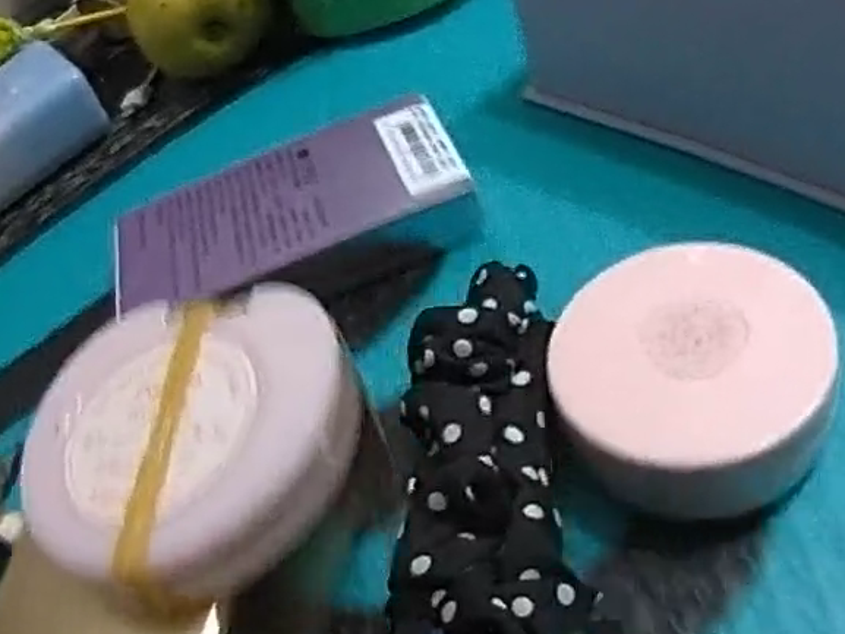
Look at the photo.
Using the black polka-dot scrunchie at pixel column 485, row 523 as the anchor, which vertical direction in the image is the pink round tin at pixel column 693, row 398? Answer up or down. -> up
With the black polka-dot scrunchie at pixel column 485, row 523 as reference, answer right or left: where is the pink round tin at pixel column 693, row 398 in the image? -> right
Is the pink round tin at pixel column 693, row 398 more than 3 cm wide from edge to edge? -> yes
